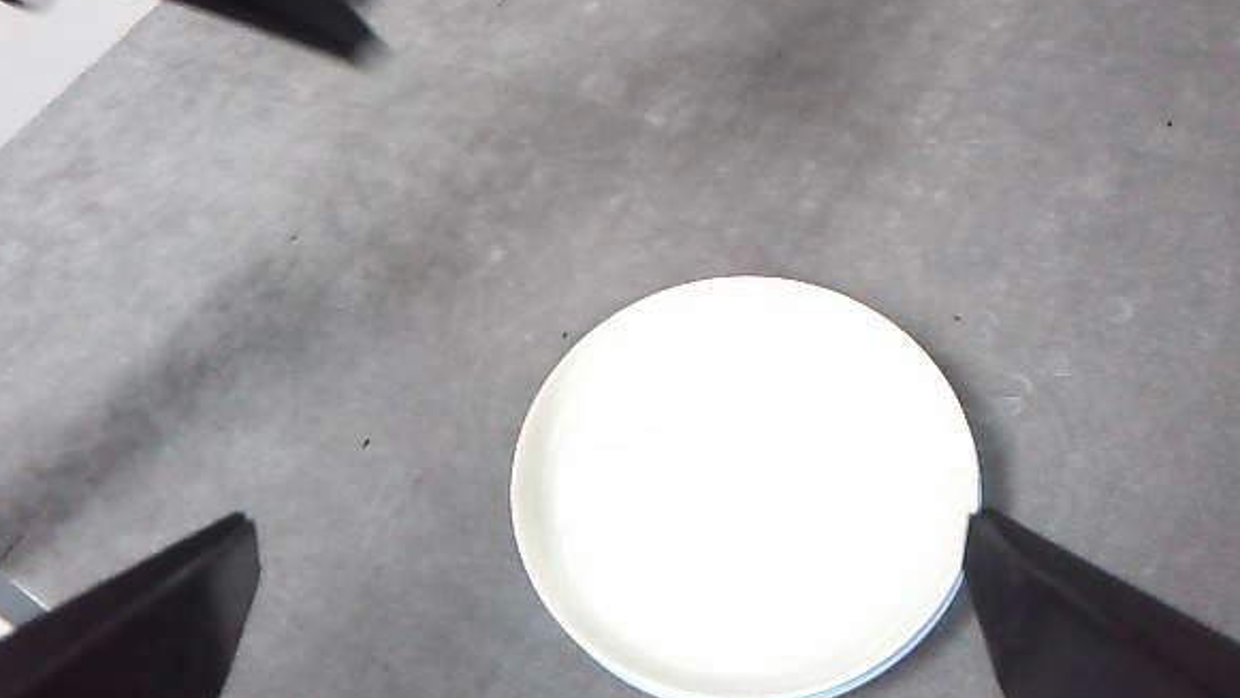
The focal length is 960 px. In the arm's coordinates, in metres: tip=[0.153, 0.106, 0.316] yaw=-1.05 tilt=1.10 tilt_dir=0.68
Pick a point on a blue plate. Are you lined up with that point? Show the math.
Blue plate: pixel (856, 675)
Where the gripper would land if lowered vertically: below the picture
Gap right in the picture ~ 0.016 m
Gap up in the picture ~ 0.075 m
Picture right, in the arm's axes = (cos(yaw), sin(yaw)) = (cos(-1.05), sin(-1.05)) = (0.498, -0.867)
Picture up, in the arm's axes = (-sin(yaw), cos(yaw)) = (0.867, 0.498)
Move = gap right * picture right + gap up * picture up = 0.016 * (0.498, -0.867) + 0.075 * (0.867, 0.498) = (0.073, 0.023) m
New position = tip + move = (0.153, 0.106) + (0.073, 0.023) = (0.226, 0.129) m
Length of the move = sqrt(0.073**2 + 0.023**2) = 0.077 m
Lined up (within 0.02 m)? 0.077 >= 0.02, so no
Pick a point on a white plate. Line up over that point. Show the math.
White plate: pixel (743, 485)
Where the gripper would land if lowered vertically: below the picture
Gap right in the picture ~ -0.020 m
Gap up in the picture ~ 0.168 m
Picture right, in the arm's axes = (cos(yaw), sin(yaw)) = (cos(-1.05), sin(-1.05)) = (0.498, -0.867)
Picture up, in the arm's axes = (-sin(yaw), cos(yaw)) = (0.867, 0.498)
Move = gap right * picture right + gap up * picture up = -0.020 * (0.498, -0.867) + 0.168 * (0.867, 0.498) = (0.136, 0.101) m
New position = tip + move = (0.153, 0.106) + (0.136, 0.101) = (0.289, 0.207) m
Length of the move = sqrt(0.136**2 + 0.101**2) = 0.169 m
Lined up before moving (within 0.02 m)? 0.169 >= 0.02, so no
